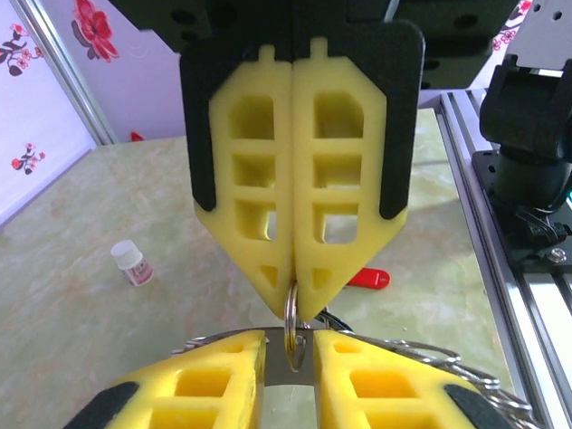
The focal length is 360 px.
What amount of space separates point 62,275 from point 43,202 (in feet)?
0.824

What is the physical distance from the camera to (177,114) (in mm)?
770

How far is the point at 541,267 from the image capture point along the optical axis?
315mm

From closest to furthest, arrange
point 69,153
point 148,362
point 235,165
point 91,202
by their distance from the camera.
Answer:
point 235,165, point 148,362, point 91,202, point 69,153

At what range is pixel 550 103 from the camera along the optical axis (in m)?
0.278

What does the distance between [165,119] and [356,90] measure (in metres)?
0.788

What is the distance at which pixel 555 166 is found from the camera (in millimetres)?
323

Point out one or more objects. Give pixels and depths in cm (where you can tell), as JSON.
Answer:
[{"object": "red key", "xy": [368, 277], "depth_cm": 34.5}, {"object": "small split ring", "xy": [293, 330]}]

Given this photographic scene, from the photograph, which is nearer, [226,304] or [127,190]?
[226,304]

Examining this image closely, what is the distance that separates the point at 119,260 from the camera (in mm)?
387

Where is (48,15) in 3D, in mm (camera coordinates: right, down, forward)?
(-461, -386, 681)

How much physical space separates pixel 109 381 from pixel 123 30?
635mm

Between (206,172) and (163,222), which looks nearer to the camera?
(206,172)

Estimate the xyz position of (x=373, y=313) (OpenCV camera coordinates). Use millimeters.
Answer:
(79, 89, 320)

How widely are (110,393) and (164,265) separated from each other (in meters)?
0.390

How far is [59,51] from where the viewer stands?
0.707 m

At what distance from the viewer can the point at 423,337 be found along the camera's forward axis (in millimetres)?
293

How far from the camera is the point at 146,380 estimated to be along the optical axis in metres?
0.065
